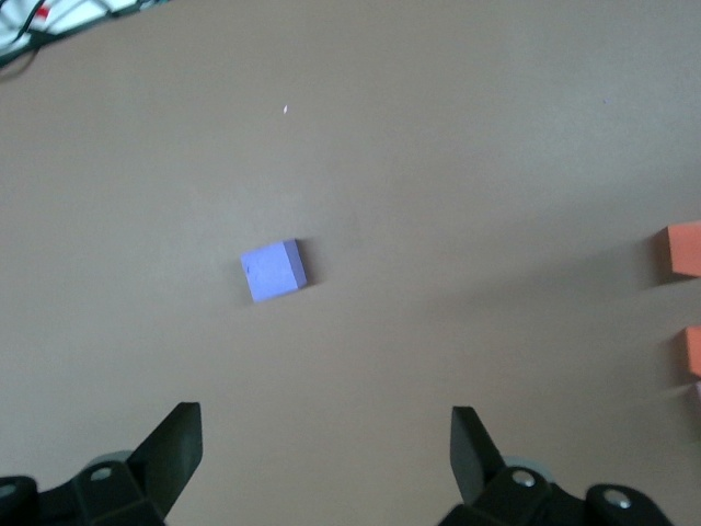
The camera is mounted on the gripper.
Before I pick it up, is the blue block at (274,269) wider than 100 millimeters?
Nope
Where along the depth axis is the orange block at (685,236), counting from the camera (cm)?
50.2 centimeters
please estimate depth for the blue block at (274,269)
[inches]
20.5 inches
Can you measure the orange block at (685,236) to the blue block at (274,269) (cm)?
49.5 centimeters
